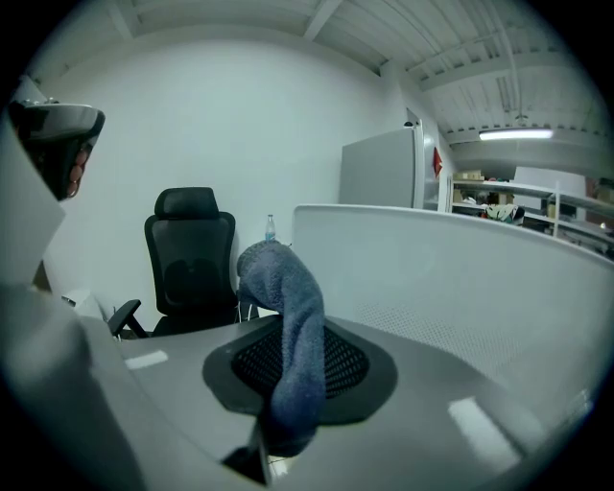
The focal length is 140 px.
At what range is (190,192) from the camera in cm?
64.7

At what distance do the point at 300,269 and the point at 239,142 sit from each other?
3.281ft

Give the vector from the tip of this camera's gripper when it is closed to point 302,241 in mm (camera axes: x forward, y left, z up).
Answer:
(12, -4, 55)

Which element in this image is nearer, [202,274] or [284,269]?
[284,269]

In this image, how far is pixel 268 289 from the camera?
94 millimetres

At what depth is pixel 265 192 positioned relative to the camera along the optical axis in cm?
88.1

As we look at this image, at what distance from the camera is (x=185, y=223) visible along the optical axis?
2.185ft

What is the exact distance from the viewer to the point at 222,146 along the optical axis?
0.71 metres

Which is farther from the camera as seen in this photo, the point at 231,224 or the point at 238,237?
the point at 238,237

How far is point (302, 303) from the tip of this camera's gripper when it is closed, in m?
0.03

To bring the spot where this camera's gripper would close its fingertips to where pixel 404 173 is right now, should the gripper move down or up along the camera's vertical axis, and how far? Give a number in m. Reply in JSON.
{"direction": "up", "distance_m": 0.409}

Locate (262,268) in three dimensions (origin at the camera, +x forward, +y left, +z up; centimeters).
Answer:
(9.7, 3.0, -1.7)

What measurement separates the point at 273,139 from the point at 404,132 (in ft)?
2.53

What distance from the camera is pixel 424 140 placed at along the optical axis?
0.49m

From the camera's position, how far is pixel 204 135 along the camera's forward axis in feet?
2.12

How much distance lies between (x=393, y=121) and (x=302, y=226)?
174.9 cm

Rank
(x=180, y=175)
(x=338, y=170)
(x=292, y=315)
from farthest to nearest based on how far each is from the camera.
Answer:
(x=338, y=170) > (x=180, y=175) > (x=292, y=315)

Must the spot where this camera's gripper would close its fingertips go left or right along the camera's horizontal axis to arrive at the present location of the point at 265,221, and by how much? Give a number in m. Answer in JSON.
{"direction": "left", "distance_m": 0.260}

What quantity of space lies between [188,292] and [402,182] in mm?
1302

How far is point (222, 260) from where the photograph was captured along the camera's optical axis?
0.75 m

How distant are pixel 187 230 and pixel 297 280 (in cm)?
87.6

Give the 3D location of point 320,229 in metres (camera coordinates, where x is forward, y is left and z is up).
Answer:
(0.106, -0.011, 0.011)

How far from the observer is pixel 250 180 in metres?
0.83

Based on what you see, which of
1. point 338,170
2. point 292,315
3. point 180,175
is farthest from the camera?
point 338,170

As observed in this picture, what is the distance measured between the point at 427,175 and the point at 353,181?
440 millimetres

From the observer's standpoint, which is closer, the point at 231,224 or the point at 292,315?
the point at 292,315

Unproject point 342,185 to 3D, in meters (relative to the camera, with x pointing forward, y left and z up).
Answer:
(0.954, -0.259, 0.410)
